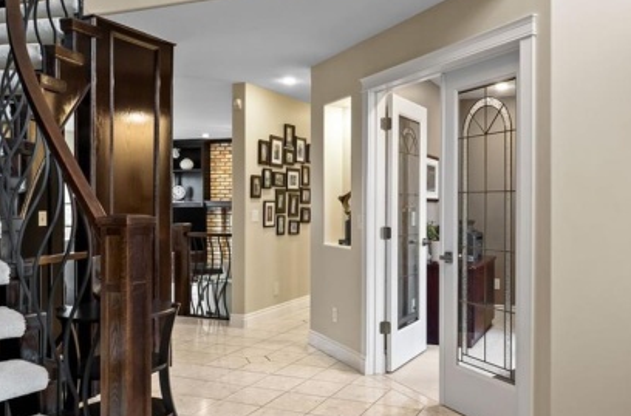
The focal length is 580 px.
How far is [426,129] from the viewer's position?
4768mm

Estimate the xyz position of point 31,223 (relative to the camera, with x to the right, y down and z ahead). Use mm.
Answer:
(-1775, 99, 3837)

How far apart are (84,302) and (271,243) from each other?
3.58 metres

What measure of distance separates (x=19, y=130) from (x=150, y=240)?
3.25ft

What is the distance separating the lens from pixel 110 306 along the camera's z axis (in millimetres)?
2203

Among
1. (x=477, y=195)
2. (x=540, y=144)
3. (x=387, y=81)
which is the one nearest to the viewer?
(x=540, y=144)

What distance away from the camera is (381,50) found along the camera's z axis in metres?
4.15

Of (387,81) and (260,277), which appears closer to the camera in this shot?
(387,81)

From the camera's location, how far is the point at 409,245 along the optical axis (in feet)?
14.8

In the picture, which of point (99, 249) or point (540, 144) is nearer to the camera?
point (99, 249)

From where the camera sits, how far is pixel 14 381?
2254mm

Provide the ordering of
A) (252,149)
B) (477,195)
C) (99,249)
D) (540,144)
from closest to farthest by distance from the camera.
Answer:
(99,249) < (540,144) < (477,195) < (252,149)

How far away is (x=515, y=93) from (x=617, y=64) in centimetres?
60

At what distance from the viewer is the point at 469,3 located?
320 cm

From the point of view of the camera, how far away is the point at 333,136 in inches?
212

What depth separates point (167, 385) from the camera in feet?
11.0

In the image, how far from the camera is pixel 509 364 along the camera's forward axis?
10.2 feet

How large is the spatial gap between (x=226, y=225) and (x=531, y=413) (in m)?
8.68

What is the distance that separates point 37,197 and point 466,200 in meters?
2.27

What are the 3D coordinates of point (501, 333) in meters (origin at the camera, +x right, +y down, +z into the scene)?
(1.06, 0.70, 3.16)

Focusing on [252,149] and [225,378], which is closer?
[225,378]

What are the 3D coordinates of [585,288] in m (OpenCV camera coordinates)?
(1.26, 0.37, 2.58)

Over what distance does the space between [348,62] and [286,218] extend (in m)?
2.64
